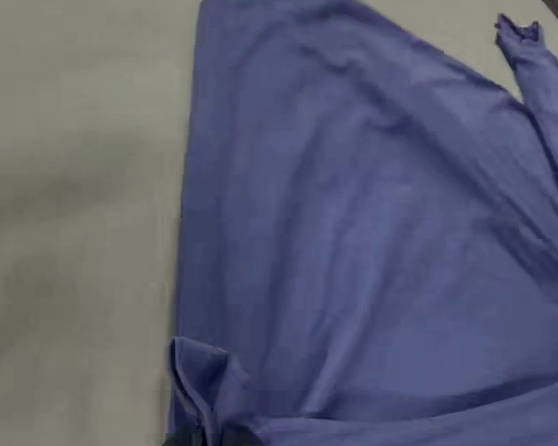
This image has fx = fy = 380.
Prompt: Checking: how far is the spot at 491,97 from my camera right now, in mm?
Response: About 340 mm from the camera.

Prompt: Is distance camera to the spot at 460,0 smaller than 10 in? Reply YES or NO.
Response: NO

